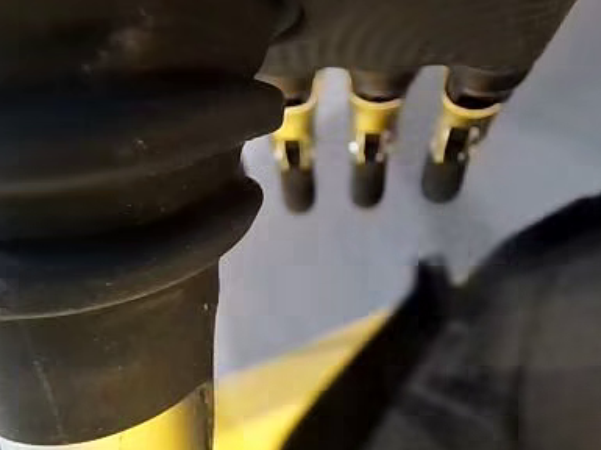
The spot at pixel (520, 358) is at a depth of nineteen centimetres.
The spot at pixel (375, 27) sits ten centimetres from the camera.
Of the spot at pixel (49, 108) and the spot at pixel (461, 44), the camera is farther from the spot at pixel (461, 44).
